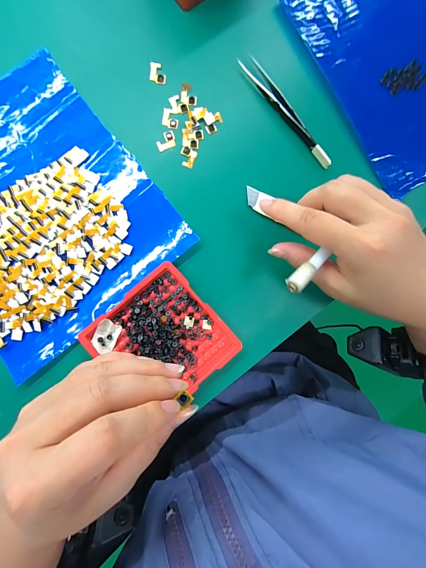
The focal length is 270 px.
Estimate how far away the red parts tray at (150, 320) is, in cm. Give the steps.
Edge pixels: (92, 357), (184, 277)
Physical size parallel to the image plane ≈ 10.5 cm
Size in the image = √((184 − 92)² + (357 − 277)²) = 122 px
Distance from the camera = focal length × physical size / size in the image = 270 × 10.5 / 122 = 23.2 cm
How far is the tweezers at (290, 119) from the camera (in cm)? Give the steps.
Edge pixels: (240, 60), (327, 168)
Physical size parallel to the image plane ≈ 12.8 cm
Size in the image = √((327 − 240)² + (168 − 60)²) = 139 px
Distance from the camera = focal length × physical size / size in the image = 270 × 12.8 / 139 = 24.9 cm
